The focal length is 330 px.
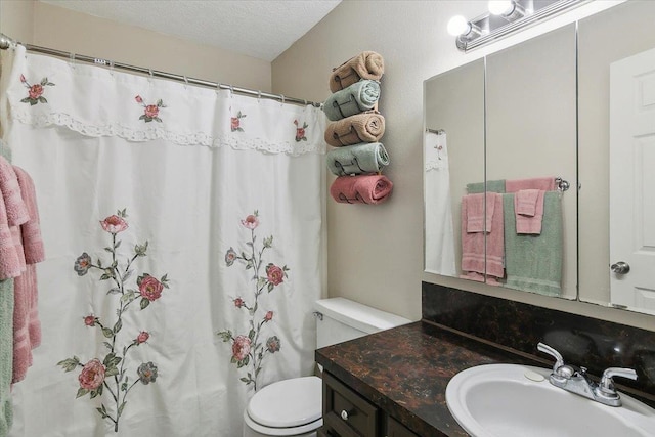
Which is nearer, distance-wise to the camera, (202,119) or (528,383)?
(528,383)

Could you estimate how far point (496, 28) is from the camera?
3.74 ft

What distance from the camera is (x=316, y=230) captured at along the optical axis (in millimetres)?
1989

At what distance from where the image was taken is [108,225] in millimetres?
1441

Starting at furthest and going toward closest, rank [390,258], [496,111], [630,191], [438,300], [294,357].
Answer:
[294,357]
[390,258]
[438,300]
[496,111]
[630,191]

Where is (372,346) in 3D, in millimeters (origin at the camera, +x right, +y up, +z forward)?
(157, -452, 1164)

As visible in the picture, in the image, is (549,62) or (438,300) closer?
(549,62)

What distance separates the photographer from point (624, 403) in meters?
0.80

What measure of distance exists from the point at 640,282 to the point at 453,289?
1.85ft

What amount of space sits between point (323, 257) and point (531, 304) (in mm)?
1177

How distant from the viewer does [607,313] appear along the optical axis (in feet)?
3.01

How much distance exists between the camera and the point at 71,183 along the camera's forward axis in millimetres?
1385

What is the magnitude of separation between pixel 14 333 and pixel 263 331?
1.07 meters

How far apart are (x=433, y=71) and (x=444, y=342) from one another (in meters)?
1.08

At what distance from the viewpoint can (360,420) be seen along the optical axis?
948 millimetres

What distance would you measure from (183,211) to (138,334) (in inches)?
23.3

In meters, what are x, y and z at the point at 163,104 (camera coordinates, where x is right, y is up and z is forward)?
(-0.76, 0.53, 1.53)

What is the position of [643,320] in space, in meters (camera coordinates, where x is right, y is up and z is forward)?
(0.82, -0.27, 0.86)

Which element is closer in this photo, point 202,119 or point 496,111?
point 496,111

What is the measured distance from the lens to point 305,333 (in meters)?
1.95

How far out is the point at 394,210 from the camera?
1.58 metres

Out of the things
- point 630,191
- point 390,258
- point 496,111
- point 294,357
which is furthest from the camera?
point 294,357

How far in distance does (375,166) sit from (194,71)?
5.40 feet
